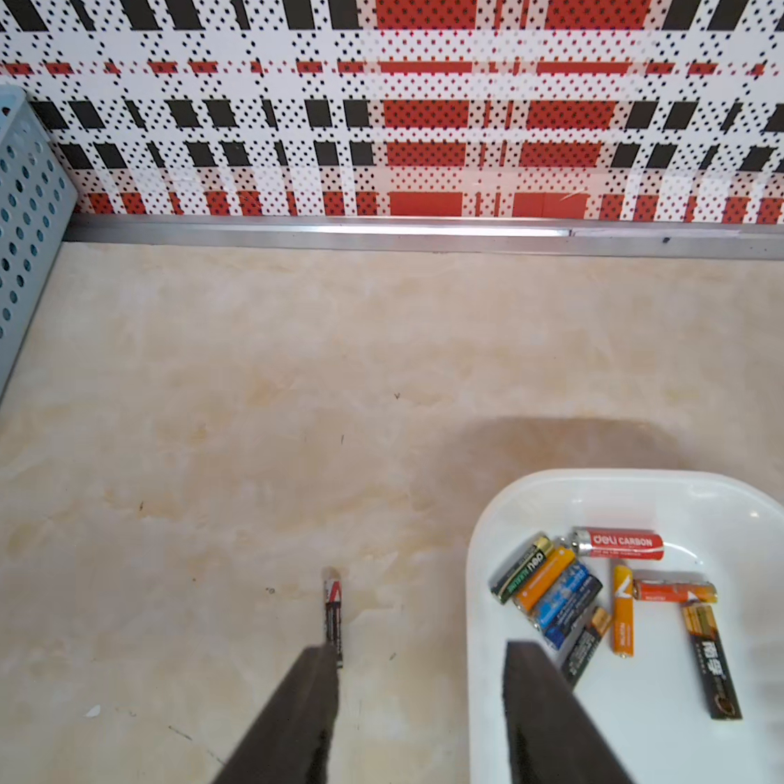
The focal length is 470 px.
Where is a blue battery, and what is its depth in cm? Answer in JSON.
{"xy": [566, 588], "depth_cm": 26.1}
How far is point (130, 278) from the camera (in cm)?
39.0
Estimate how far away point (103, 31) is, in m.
0.336
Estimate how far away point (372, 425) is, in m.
0.325
